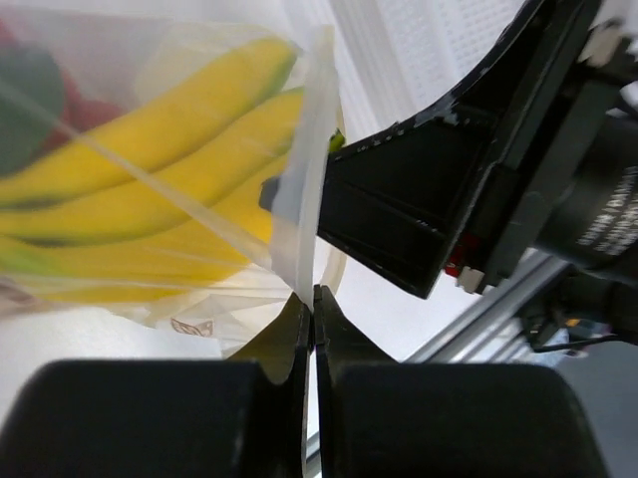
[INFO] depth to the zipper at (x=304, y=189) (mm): 155
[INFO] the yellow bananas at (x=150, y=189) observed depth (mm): 302
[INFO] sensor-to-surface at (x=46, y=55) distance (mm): 280
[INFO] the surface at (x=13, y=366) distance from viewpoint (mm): 285
